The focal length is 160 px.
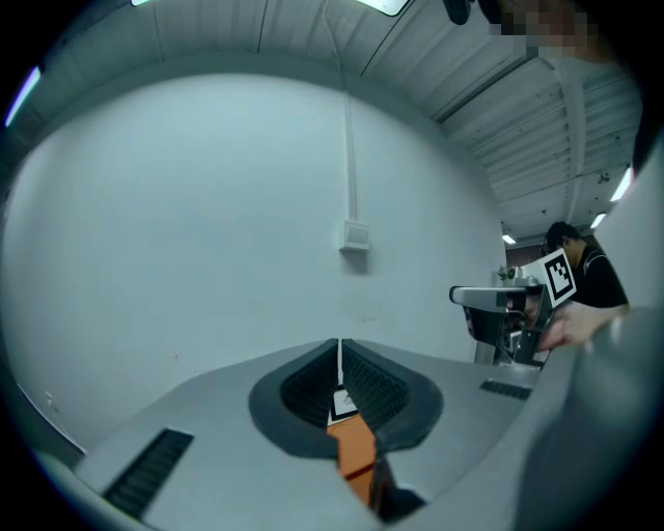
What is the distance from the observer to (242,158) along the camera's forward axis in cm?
40.4

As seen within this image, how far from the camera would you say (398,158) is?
0.654 metres

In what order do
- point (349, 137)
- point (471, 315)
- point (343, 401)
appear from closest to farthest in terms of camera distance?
point (471, 315), point (343, 401), point (349, 137)

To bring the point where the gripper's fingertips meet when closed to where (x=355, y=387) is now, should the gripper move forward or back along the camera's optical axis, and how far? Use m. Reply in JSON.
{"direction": "back", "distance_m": 0.020}

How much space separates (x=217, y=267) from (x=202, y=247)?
7.0cm

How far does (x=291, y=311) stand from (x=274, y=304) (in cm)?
5.0

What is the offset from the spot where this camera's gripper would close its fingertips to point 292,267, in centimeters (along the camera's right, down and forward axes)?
(-12.8, -4.8, 32.2)

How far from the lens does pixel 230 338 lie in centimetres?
35.2

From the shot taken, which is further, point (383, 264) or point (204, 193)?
point (383, 264)

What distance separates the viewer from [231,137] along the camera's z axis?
15.47 inches

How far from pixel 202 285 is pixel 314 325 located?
1.079 ft

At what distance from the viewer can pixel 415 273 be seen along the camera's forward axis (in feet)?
1.976

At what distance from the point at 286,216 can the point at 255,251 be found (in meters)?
0.137

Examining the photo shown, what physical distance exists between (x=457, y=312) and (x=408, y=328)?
39.7 cm

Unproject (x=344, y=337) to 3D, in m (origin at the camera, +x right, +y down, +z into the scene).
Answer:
(0.033, 0.229, 0.468)

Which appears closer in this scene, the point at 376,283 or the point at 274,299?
the point at 274,299

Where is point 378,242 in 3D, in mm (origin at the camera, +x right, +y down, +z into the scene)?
(156, -82, 548)

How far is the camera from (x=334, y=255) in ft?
1.583

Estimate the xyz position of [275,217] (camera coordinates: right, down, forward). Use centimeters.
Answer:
(-17.2, -13.9, 42.9)

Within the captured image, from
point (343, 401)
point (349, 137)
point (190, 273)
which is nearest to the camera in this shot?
point (190, 273)

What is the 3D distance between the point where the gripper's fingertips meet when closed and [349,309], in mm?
384

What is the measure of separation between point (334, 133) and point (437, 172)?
0.674 m

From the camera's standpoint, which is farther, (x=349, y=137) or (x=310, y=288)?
(x=349, y=137)

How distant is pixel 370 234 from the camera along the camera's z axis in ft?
1.767

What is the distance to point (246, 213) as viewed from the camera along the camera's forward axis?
0.400 meters

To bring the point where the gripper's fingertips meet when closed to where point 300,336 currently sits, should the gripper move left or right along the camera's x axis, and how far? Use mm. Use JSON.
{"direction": "left", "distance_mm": 106}

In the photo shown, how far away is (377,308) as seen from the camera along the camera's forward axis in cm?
51.9
